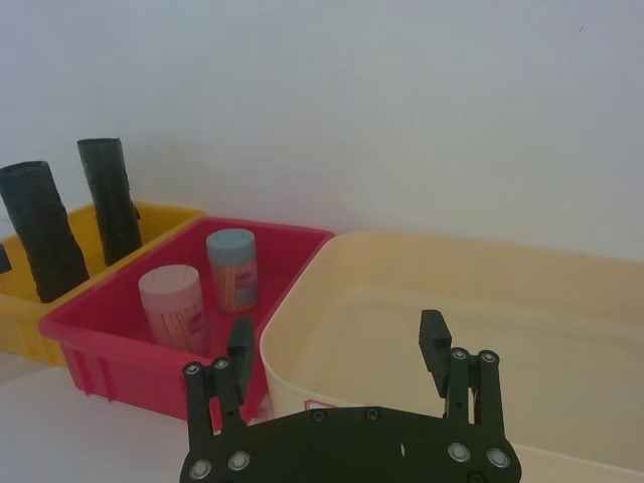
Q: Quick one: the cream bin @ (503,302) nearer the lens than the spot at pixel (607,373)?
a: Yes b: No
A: b
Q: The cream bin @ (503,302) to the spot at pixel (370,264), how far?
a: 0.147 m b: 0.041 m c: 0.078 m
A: a
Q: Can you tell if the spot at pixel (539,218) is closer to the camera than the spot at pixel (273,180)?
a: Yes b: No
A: a
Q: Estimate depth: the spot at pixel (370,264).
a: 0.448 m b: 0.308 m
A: a
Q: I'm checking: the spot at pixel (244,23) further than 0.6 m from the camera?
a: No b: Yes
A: a
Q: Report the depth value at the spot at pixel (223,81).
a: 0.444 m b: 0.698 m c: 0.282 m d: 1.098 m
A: a
